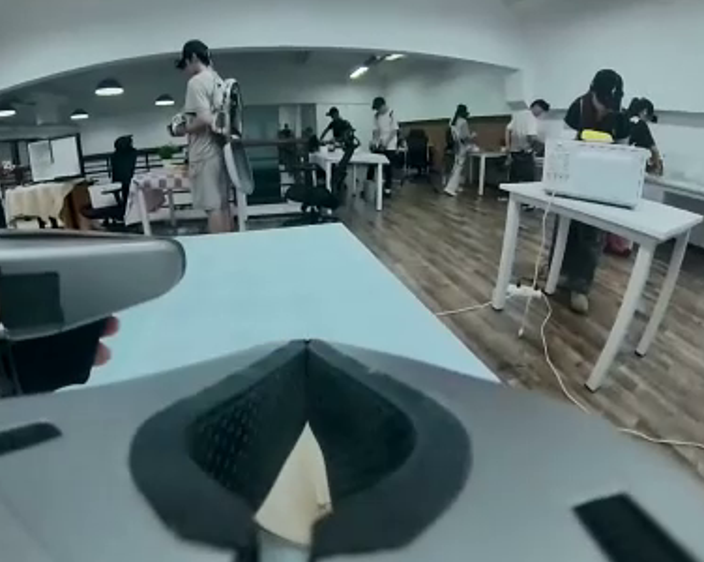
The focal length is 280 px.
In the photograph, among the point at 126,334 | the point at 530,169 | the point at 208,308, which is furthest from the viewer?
the point at 530,169

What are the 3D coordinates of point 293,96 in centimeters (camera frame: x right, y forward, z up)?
(-100.7, 425.3, 329.1)

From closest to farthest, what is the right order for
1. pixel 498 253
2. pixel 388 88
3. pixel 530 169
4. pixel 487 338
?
pixel 487 338, pixel 498 253, pixel 530 169, pixel 388 88

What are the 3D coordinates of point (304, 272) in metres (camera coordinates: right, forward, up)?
(-0.093, 0.555, 0.015)

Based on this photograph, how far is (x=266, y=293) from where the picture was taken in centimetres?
48.0

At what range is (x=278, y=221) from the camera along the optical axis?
119.11 inches

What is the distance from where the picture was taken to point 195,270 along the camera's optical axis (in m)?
0.529

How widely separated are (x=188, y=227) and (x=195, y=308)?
275.9cm

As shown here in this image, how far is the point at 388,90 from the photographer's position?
450.3cm

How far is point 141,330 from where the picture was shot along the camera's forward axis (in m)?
0.354

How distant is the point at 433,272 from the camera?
2.141 metres

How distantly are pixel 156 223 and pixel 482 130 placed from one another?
5.233m

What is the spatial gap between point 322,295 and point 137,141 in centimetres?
575.6

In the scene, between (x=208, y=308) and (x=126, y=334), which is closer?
(x=126, y=334)

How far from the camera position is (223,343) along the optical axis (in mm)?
361

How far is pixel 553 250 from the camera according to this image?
1792 millimetres

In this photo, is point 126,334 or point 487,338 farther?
point 487,338

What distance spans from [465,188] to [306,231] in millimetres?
4678

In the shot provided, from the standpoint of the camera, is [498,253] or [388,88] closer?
[498,253]

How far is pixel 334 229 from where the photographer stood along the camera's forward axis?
2.535 ft

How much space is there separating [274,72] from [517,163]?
13.784ft

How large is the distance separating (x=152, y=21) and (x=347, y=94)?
3542 mm

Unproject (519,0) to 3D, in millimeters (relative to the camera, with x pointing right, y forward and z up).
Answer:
(2604, 2483, 3652)
